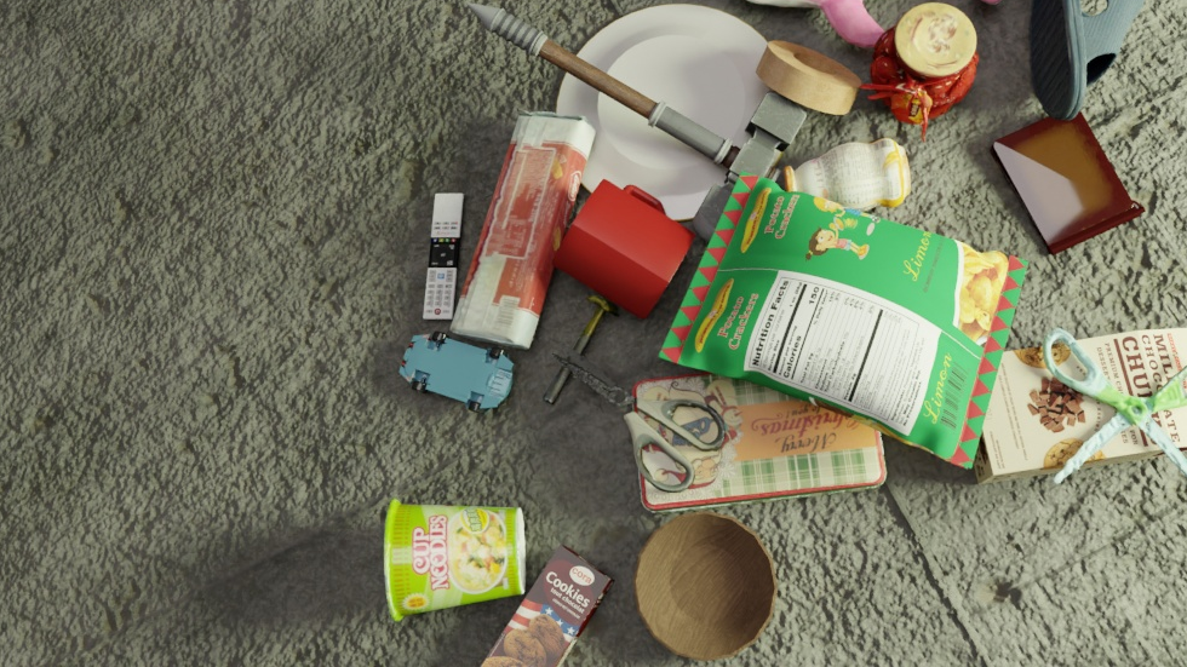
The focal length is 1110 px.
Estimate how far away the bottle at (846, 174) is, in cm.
99.9
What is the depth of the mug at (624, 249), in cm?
99.1
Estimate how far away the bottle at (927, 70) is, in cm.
99.7
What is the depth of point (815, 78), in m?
1.005
